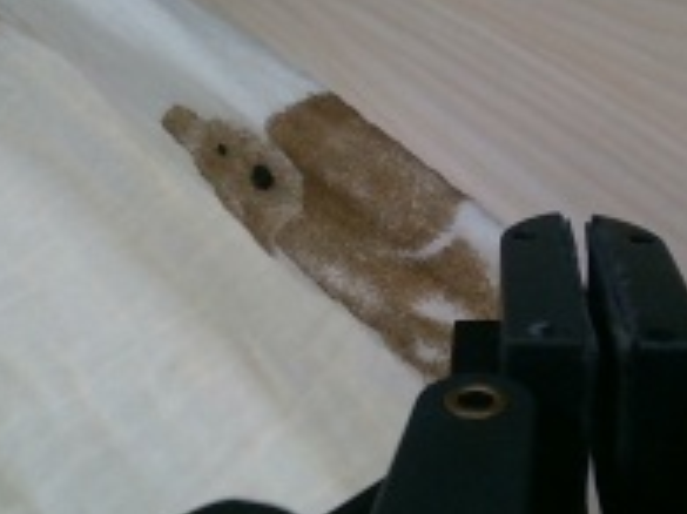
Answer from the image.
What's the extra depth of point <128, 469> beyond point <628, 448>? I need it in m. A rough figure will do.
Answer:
Point <128, 469> is farther by 0.10m.
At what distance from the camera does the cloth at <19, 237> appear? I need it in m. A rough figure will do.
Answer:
0.22m.
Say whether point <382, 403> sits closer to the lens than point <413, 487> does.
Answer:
No.
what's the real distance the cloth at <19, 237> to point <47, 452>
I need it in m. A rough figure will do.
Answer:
~0.06m
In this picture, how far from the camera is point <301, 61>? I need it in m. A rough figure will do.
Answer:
Its depth is about 0.23m.
